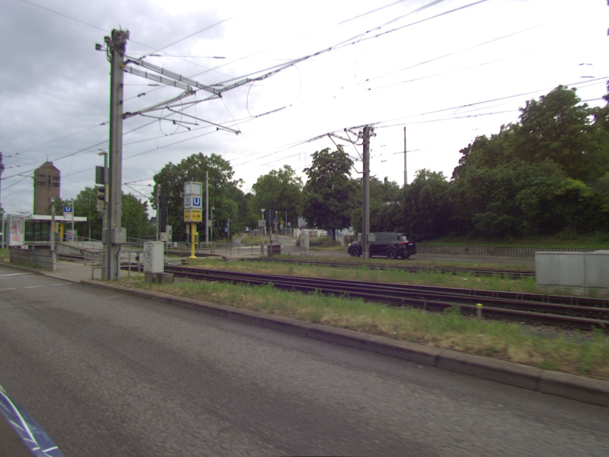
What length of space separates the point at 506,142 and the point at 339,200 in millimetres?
18544

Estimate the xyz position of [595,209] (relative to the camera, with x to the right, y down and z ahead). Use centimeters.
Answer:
(1949, -122, 2459)

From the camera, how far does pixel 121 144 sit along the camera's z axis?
12735 mm

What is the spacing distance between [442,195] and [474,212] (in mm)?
2653

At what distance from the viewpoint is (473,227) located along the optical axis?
3003 cm

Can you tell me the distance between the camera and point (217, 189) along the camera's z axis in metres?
69.7

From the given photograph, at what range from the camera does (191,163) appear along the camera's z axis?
218 feet

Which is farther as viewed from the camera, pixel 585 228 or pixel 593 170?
pixel 593 170

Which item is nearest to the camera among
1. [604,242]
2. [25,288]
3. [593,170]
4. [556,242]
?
[25,288]

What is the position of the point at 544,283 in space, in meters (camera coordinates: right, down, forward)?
(7.69, 1.70, 11.81)

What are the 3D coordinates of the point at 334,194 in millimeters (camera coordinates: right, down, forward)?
(3491, -3795, 43766)

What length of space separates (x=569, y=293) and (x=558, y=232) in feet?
65.7

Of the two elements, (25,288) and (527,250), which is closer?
(25,288)

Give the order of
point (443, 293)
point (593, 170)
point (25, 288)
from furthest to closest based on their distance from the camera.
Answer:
point (593, 170) → point (25, 288) → point (443, 293)

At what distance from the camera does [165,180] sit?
63193 millimetres

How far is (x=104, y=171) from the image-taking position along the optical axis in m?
13.2

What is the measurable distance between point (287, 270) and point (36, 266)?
11.5 meters

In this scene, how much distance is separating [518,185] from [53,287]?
26.5m

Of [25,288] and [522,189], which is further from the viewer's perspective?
[522,189]

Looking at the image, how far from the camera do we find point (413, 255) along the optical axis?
77.3 feet

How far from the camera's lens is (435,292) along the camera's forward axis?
30.7 feet

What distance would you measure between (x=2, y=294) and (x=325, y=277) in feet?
30.7

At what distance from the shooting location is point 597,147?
30.6 metres
